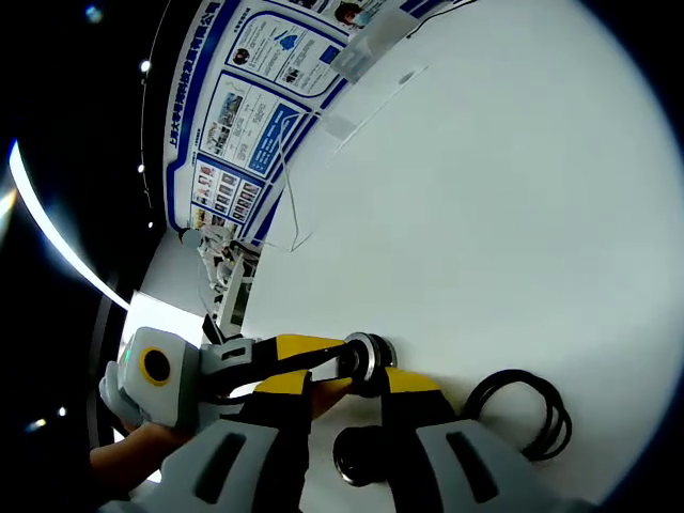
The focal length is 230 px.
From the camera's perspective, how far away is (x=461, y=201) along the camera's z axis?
5.17 inches

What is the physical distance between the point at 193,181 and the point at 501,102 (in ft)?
11.78

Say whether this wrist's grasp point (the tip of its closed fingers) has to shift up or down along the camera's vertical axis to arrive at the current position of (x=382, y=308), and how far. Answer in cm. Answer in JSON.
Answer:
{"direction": "up", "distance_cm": 3.0}

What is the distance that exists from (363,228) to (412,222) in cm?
6.8

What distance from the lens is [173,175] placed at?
8.021 feet

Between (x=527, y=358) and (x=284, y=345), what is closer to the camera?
(x=527, y=358)

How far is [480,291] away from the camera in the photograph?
0.10 metres

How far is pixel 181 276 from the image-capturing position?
3.46m

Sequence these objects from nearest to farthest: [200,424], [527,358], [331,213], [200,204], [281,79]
[527,358]
[200,424]
[331,213]
[281,79]
[200,204]

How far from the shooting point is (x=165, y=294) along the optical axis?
3.20m

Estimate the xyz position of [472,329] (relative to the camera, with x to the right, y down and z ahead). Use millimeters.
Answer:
(63, 32, 97)

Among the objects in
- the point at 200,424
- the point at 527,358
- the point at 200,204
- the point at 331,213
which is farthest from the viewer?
the point at 200,204

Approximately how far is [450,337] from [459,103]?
0.695 ft

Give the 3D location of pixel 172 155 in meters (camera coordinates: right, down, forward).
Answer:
(-2.381, -1.496, 2.138)

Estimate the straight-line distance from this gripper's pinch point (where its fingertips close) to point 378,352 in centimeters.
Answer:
1.8

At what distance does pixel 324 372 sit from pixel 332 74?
2260mm

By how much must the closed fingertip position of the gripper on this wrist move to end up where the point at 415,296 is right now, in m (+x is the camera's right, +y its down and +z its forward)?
(0.040, -0.042, 0.013)

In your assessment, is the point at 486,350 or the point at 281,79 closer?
the point at 486,350

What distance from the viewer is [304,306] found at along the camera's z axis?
0.924ft

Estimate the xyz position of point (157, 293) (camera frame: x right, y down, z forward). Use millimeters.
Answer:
(-3522, 534, 3106)

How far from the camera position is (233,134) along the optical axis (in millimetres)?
2040

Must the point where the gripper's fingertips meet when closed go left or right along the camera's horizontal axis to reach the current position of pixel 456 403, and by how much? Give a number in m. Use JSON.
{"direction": "right", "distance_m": 0.050}

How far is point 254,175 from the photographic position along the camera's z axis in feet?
8.58

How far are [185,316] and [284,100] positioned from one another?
3.83 metres

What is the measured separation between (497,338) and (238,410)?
161 millimetres

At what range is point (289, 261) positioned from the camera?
16.38 inches

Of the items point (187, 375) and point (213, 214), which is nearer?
point (187, 375)
